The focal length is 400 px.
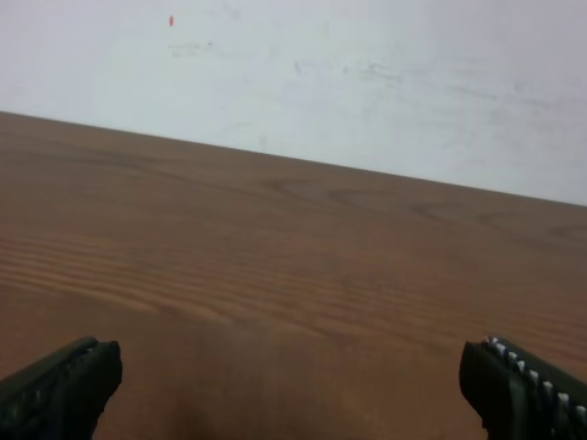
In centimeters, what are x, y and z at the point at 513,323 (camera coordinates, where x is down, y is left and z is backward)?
(9.7, -20.6, -37.0)

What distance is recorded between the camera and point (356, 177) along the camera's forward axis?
1.947 feet

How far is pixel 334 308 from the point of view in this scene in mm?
350

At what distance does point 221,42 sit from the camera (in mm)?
539

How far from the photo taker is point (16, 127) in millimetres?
565

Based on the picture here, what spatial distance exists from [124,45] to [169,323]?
42.4cm

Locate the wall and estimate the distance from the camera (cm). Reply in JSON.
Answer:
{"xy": [388, 86], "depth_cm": 55.8}

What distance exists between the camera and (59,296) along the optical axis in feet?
1.03

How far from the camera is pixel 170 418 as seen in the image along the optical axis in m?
0.24

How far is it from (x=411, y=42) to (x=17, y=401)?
1.880 feet

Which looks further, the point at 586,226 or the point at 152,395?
the point at 586,226

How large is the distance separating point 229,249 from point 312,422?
19.1 cm

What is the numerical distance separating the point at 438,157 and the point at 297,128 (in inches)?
8.65

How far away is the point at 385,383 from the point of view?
29.1 centimetres

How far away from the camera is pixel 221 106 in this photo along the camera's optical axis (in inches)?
22.98

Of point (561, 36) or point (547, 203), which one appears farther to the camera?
point (547, 203)

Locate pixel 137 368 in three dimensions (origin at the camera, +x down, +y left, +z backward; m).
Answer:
(0.102, 0.107, -0.271)

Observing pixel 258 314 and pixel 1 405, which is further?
pixel 258 314
